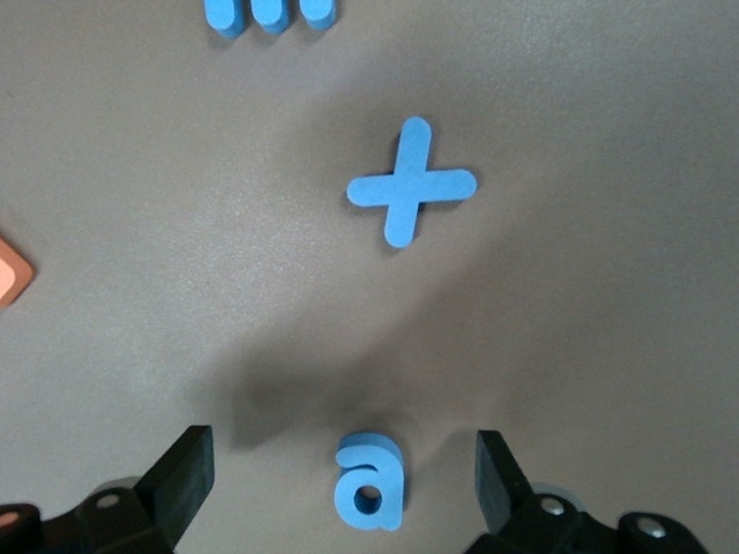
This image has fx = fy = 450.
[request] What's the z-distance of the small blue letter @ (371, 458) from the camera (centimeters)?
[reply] Approximately 15.2 centimeters.
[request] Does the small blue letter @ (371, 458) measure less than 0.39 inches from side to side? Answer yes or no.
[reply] No
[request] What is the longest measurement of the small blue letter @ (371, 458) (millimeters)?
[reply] 34 millimeters or so.
